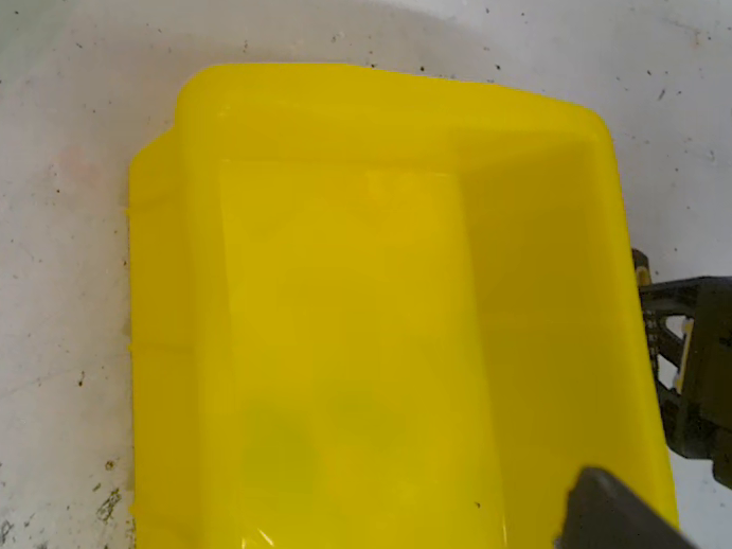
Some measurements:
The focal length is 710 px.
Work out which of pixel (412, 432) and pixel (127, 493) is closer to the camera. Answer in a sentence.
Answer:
Of pixel (412, 432) and pixel (127, 493), the camera is closer to pixel (127, 493).
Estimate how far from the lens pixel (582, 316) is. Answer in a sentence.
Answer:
The depth of pixel (582, 316) is 11.9 inches.
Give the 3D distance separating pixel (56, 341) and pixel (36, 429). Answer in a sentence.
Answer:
Going straight from pixel (56, 341) to pixel (36, 429) covers 1.0 inches.
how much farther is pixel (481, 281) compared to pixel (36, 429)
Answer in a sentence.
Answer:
Seen from the camera, pixel (481, 281) lies further off than pixel (36, 429) by about 4.4 inches.
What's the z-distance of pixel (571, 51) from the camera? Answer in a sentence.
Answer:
The estimated depth of pixel (571, 51) from the camera is 16.3 inches.
